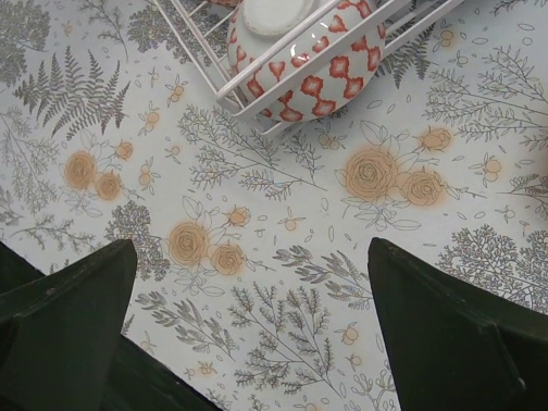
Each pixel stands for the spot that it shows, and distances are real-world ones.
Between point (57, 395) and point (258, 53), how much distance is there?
0.233 meters

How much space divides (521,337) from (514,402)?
0.034ft

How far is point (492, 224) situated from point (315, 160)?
14.1 cm

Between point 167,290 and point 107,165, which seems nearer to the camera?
point 167,290

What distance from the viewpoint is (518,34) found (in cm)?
32.2

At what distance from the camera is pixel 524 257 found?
0.311 metres

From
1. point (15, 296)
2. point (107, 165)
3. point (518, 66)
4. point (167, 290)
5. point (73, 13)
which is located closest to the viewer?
point (15, 296)

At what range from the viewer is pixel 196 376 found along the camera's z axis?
1.234 feet

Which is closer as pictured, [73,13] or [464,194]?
[464,194]

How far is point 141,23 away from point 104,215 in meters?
0.199

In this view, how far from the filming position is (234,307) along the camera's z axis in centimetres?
37.1

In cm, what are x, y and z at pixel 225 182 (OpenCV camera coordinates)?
(-4.4, -2.1, 38.2)

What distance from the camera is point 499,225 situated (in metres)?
0.317

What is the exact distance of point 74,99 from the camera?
439mm

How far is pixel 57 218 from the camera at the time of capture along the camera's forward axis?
43.4 centimetres

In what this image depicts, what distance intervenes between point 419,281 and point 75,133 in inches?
16.58

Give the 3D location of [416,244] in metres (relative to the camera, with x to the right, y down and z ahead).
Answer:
(0.109, 0.029, 0.332)

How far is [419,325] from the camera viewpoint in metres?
0.105

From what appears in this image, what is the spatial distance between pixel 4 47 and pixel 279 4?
1.270 ft

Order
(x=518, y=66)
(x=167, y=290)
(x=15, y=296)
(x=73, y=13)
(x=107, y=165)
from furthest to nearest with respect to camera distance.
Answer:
1. (x=73, y=13)
2. (x=107, y=165)
3. (x=167, y=290)
4. (x=518, y=66)
5. (x=15, y=296)

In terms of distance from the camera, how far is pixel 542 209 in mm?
310

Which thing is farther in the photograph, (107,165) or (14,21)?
(14,21)

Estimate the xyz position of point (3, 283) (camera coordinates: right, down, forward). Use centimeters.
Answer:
(-29.4, 8.5, 45.0)
